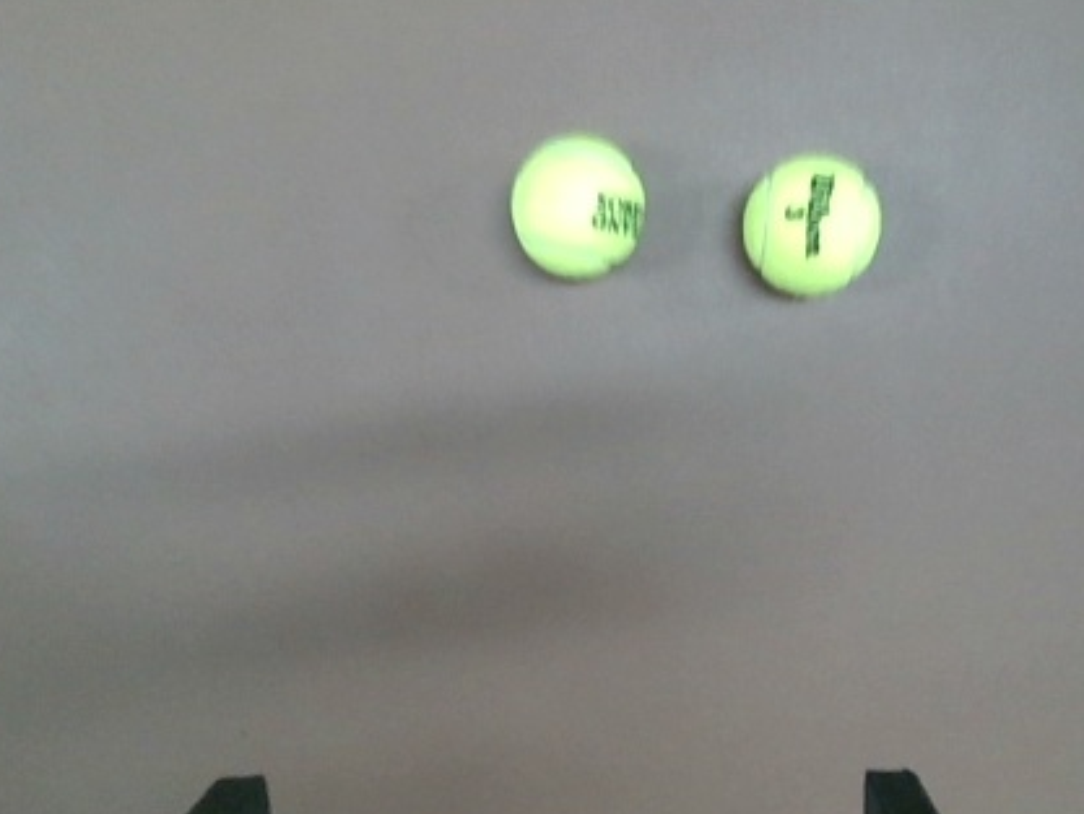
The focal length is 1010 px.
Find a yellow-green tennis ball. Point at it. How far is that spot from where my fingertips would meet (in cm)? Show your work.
Where the fingertips would meet: pixel (569, 791), depth ≈ 16.4 cm
Yellow-green tennis ball: pixel (580, 198), depth ≈ 48.5 cm
Forward = object depth - fingertip depth = 48.5 - 16.4 = 32.1 cm
Right of the fingertips ≈ -1.5 cm
Down from the fingertips ≈ -16.9 cm
Straight-line distance = √(forward² + right² + down²) = √(32.1² + (-1.5)² + (-16.9)²) = 36.3 cm
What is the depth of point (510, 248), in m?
0.55
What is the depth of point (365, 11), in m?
0.53
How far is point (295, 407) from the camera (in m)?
0.56
